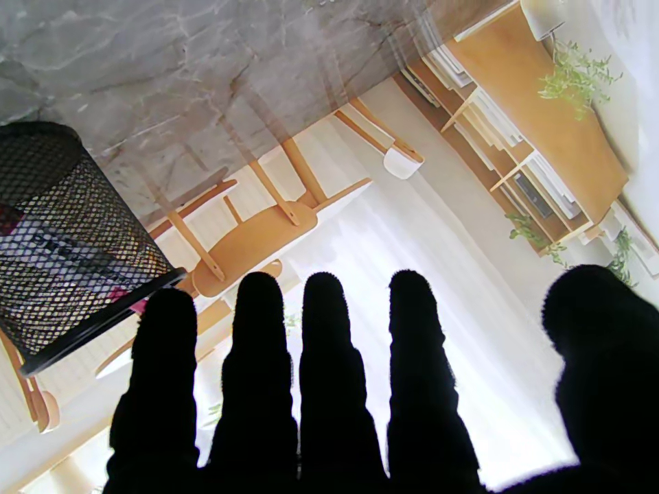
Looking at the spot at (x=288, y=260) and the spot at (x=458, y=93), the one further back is the spot at (x=458, y=93).
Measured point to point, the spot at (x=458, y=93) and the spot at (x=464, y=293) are 11.9 inches apart.
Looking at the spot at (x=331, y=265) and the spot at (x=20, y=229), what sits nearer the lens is the spot at (x=20, y=229).
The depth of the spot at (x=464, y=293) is 19.1 inches.
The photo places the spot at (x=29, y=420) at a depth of 17.4 inches.
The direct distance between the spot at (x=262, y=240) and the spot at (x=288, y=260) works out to 1.6 inches.
